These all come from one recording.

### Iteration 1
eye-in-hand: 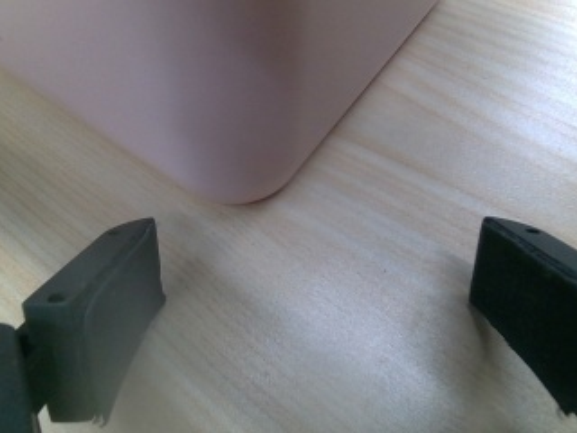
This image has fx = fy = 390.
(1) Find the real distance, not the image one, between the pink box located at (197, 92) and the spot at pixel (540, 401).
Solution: 4.1 inches.
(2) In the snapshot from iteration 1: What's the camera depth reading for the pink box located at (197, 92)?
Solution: 2.7 inches.

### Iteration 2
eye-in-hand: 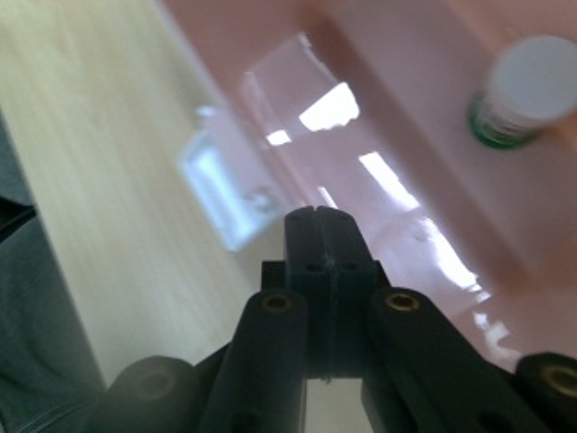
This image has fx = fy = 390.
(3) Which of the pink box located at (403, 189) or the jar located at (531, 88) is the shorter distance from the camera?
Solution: The jar.
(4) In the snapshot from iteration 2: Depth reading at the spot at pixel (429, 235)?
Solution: 9.2 inches.
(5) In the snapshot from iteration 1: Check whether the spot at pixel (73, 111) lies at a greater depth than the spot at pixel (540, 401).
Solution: Yes.
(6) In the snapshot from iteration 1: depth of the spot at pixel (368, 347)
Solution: 3.9 inches.
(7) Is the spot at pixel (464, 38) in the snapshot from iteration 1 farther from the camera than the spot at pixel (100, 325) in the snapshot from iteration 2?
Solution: No.
